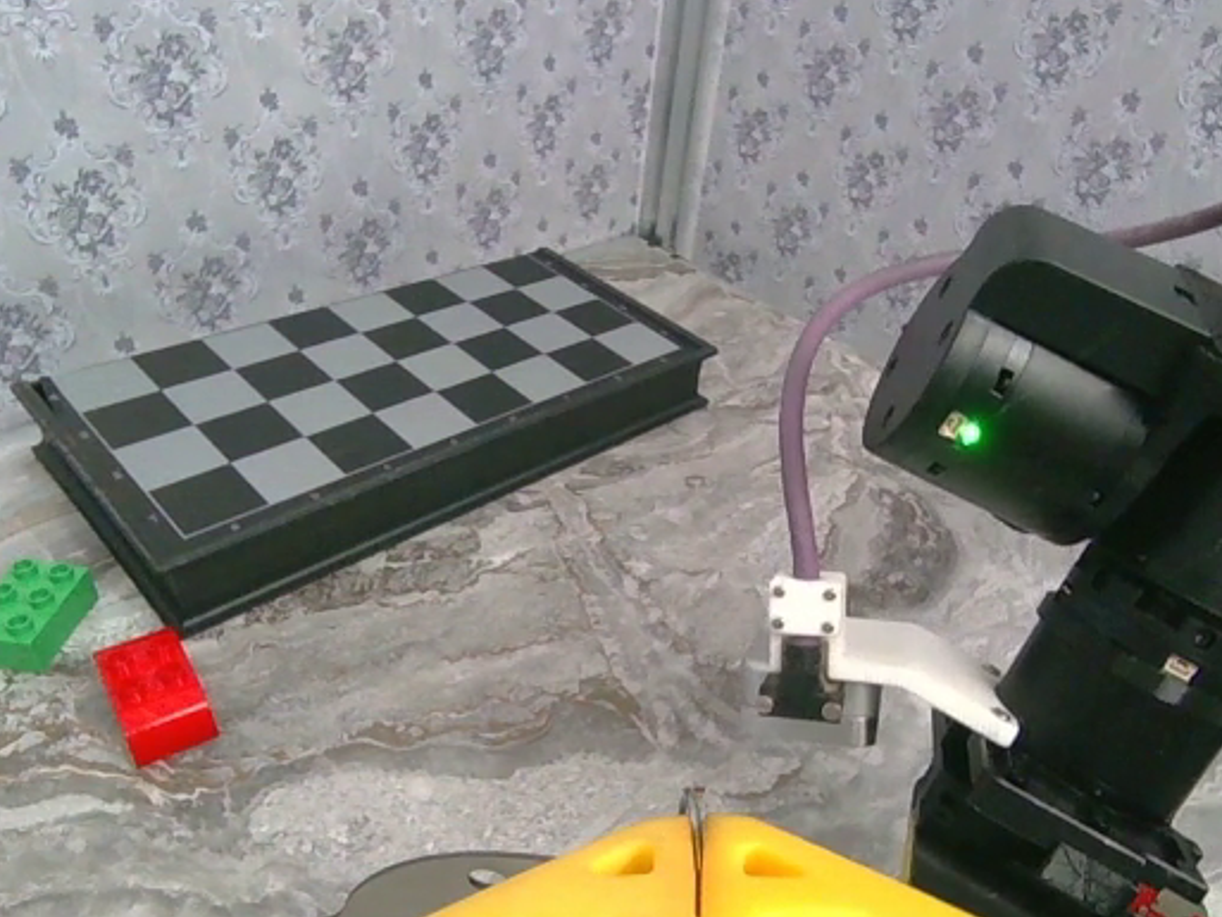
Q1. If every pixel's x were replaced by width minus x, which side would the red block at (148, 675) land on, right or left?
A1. right

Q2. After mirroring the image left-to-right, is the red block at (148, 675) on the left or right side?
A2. right

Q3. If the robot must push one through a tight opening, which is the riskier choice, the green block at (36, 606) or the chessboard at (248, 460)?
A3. the chessboard

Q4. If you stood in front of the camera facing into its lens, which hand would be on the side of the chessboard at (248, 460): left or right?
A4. right

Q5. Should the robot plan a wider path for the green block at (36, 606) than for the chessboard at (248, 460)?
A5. no

